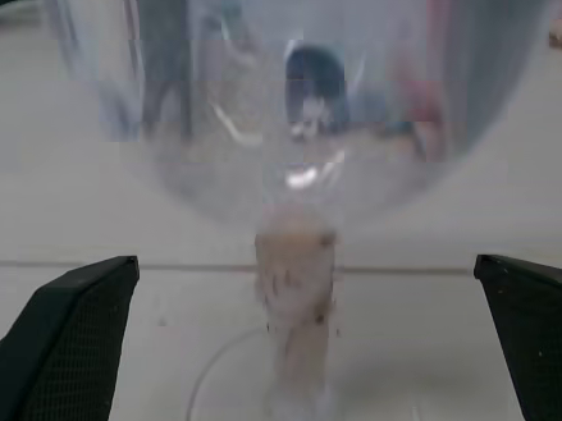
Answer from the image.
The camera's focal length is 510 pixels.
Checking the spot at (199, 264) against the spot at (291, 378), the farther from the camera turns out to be the spot at (199, 264).
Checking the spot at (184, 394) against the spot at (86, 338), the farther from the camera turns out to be the spot at (184, 394).
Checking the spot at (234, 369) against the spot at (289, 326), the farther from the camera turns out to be the spot at (234, 369).
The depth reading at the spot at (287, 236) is 11 centimeters.
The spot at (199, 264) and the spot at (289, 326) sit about 7 centimeters from each other.
